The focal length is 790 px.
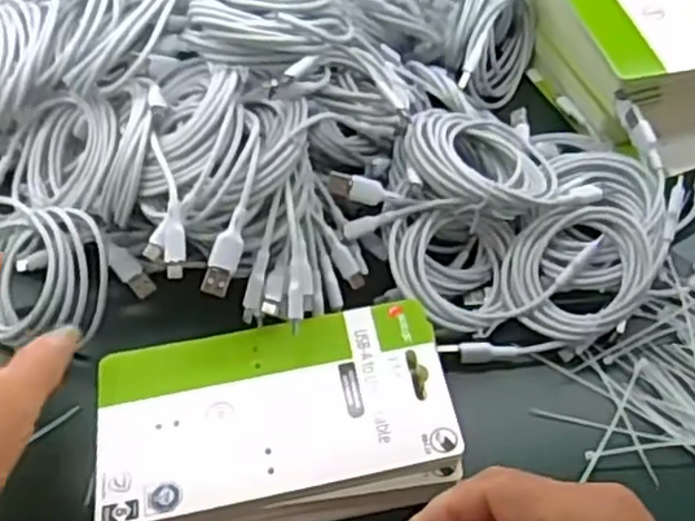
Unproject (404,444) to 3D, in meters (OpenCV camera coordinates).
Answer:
(0.029, 0.092, 0.392)

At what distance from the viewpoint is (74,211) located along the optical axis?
47.9 centimetres

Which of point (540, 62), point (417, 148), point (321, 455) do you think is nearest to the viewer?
point (321, 455)

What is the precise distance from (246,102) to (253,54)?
0.086 ft

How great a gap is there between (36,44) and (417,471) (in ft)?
1.134

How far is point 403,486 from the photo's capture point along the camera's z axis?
39.1cm

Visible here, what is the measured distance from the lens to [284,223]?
0.434m

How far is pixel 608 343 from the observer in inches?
18.22

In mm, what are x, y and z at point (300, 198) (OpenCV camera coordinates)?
(-26, -34, 442)

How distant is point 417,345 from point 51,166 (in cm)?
26.4

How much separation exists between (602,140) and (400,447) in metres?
0.292

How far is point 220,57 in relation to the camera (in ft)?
1.468

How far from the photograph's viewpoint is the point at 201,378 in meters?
0.432

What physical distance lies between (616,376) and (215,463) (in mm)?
230

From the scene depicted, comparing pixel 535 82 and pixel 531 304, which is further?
pixel 535 82

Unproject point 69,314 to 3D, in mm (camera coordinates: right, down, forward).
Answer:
(-165, 33, 477)

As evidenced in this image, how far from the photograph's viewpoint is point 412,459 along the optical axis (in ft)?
1.268

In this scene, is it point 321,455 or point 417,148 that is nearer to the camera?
point 321,455

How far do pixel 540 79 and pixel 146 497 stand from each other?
43.8 cm

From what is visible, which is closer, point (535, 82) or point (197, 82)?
point (197, 82)

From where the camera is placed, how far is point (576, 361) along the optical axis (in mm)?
460

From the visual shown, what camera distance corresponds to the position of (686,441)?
16.39 inches

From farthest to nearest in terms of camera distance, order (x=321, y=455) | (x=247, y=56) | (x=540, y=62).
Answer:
(x=540, y=62), (x=247, y=56), (x=321, y=455)
